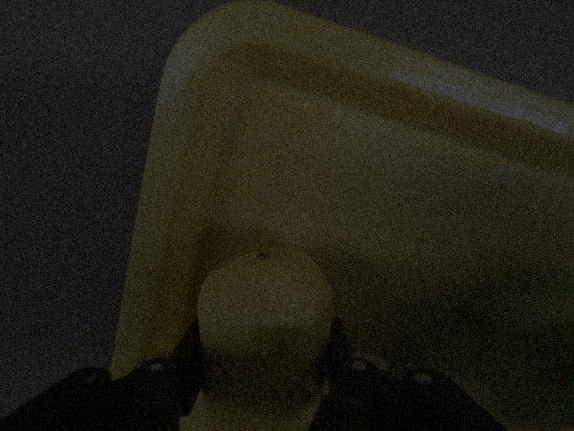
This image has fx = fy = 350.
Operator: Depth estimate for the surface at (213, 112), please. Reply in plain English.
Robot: 16.3 centimeters.
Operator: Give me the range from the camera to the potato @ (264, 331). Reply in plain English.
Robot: The depth is 12.4 centimeters.
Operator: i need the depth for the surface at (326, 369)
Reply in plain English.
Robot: 13.9 centimeters.
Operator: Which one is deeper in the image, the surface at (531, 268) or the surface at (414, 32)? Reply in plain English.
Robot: Farther: the surface at (531, 268)
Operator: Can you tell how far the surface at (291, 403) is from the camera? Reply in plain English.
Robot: Estimated at 13.4 centimeters.
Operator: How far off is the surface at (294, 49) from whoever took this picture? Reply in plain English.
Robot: About 13.8 centimeters.
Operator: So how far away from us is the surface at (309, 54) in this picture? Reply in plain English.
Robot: 13.8 centimeters or so.
